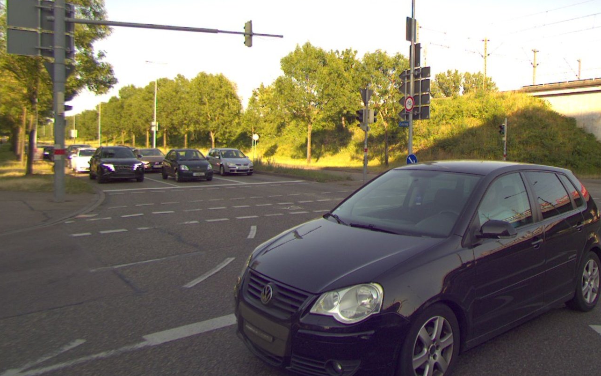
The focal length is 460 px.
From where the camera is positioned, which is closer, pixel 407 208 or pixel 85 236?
pixel 407 208

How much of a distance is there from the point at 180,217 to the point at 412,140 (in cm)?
3193

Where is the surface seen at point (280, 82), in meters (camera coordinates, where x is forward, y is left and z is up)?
(39.69, 1.60, 8.73)

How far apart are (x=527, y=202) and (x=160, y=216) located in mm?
8831

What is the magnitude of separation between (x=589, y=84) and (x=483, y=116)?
8197mm

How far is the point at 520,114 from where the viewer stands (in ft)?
114

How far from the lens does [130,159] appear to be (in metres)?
22.1

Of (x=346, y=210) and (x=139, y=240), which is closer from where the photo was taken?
(x=346, y=210)

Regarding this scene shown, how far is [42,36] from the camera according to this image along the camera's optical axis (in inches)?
563

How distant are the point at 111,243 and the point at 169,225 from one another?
167cm

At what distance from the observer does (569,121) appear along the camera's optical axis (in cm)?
3413

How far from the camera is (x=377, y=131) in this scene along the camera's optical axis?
155 ft

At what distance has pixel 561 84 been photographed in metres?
35.2

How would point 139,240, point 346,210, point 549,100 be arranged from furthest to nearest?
point 549,100, point 139,240, point 346,210

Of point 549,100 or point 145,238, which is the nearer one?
point 145,238

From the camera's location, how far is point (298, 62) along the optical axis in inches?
1502

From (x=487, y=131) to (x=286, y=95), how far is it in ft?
53.6

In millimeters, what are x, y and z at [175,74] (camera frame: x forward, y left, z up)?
(70764, 18498, 16379)

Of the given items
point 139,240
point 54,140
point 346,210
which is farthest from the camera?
point 54,140

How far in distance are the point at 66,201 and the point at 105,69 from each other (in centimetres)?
998

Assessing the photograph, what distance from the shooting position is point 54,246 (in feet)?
26.4

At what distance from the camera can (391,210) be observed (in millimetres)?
4560

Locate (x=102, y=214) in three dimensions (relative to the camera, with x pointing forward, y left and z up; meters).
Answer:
(12.07, 4.80, -0.59)
